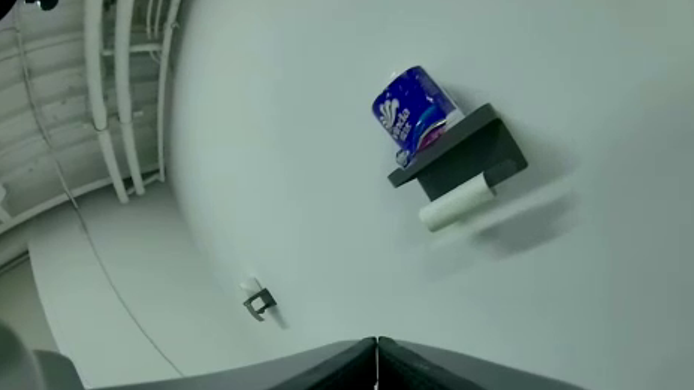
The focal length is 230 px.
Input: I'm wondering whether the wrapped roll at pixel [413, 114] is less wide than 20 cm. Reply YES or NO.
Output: YES
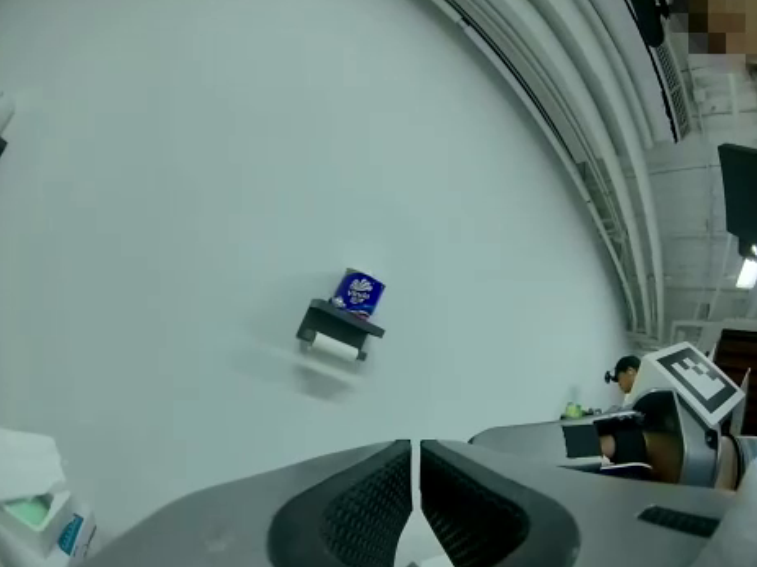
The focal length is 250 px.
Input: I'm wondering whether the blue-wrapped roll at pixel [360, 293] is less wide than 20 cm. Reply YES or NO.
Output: YES
